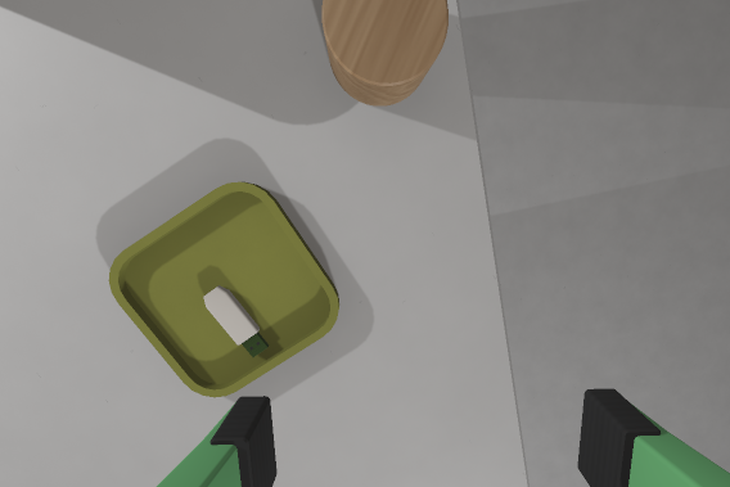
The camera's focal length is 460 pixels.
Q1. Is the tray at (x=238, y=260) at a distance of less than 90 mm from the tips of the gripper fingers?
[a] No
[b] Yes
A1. a

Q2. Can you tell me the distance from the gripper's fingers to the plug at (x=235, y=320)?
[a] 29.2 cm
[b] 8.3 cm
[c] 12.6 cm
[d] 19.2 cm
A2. d

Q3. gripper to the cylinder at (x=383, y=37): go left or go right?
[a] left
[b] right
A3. a

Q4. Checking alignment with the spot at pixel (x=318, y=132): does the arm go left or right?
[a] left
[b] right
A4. a

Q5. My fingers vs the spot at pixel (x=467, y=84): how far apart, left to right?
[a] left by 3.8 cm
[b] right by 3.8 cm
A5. b

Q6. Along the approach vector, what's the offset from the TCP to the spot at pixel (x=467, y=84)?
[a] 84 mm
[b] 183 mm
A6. b

